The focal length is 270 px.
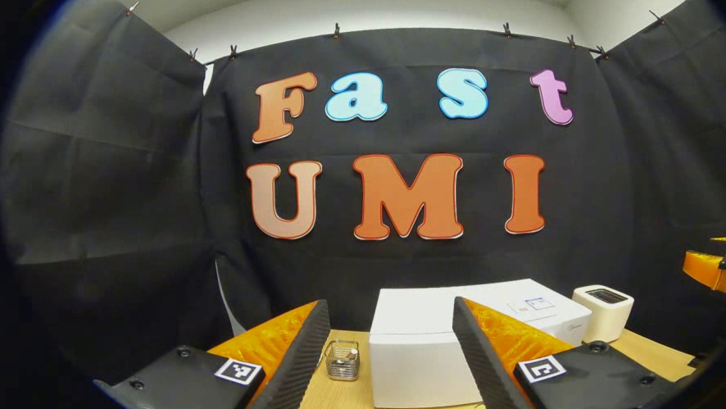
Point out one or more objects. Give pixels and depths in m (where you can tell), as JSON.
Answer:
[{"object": "white microwave oven", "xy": [428, 357], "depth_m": 0.361}, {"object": "small wire basket", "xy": [341, 360]}]

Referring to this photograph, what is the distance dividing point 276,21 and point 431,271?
4.910 feet

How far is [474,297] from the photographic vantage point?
533 millimetres

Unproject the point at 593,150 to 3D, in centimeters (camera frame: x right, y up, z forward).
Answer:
(90.2, 22.7, 71.2)

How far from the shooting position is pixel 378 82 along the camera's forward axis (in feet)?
2.956

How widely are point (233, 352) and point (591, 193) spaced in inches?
44.08

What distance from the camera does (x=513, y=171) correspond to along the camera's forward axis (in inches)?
31.03

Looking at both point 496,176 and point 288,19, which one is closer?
point 496,176

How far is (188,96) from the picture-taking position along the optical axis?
2.959 feet

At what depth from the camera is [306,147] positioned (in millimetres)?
918

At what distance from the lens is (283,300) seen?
963 millimetres

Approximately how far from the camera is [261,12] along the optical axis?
999 millimetres

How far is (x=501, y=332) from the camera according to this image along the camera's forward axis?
0.097 metres

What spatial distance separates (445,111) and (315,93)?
504 mm

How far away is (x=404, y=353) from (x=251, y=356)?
368mm

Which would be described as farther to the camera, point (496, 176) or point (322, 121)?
point (322, 121)

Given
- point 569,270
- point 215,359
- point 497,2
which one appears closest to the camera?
point 215,359

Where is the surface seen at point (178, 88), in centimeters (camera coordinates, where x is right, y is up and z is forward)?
(-84.1, 55.7, 84.3)
